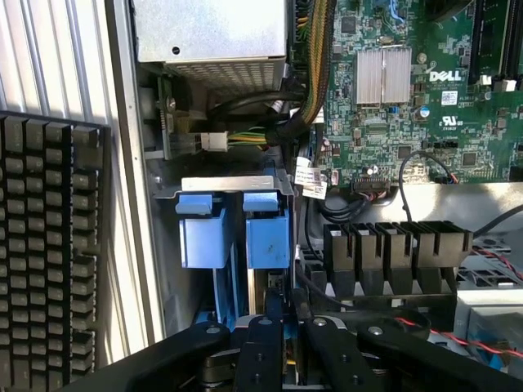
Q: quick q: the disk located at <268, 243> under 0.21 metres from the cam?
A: Yes
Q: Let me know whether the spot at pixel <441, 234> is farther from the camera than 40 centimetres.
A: No
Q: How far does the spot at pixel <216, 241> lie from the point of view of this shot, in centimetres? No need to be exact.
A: Approximately 16 centimetres
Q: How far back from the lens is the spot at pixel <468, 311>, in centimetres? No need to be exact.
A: Approximately 23 centimetres
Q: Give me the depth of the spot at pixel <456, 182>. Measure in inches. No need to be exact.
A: Approximately 11 inches
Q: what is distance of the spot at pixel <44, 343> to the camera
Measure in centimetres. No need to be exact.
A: Approximately 33 centimetres
